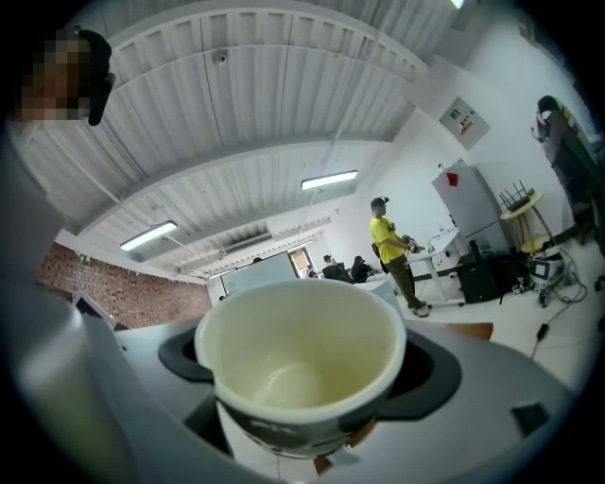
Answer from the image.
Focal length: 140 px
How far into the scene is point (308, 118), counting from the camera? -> Approximately 1.58 m
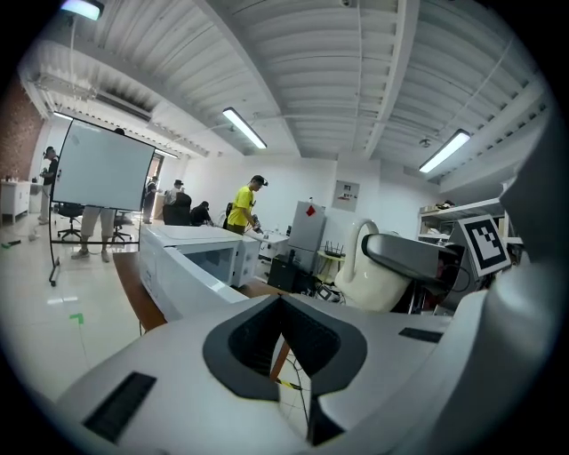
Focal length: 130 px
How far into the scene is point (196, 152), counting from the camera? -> Approximately 3.83 m
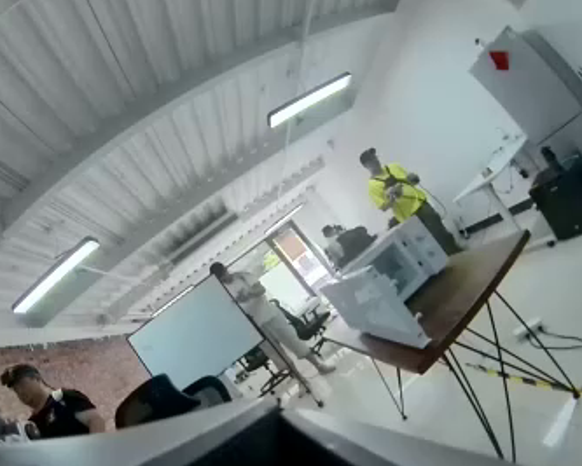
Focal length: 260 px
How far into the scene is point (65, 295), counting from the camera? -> Approximately 2.84 m
